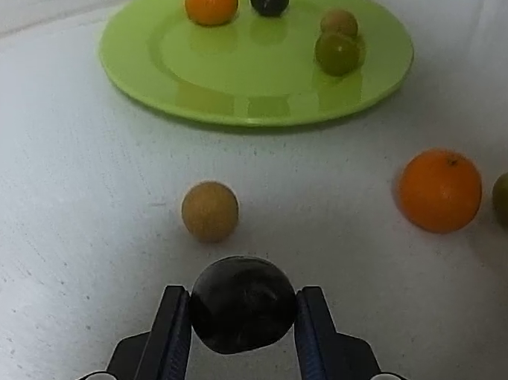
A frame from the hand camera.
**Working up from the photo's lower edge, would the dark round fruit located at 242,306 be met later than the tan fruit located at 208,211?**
no

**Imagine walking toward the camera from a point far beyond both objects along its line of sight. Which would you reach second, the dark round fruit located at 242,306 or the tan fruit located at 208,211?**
the dark round fruit

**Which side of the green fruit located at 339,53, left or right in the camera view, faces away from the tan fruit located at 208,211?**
right

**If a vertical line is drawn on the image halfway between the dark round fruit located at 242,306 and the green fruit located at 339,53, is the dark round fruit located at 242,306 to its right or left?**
left

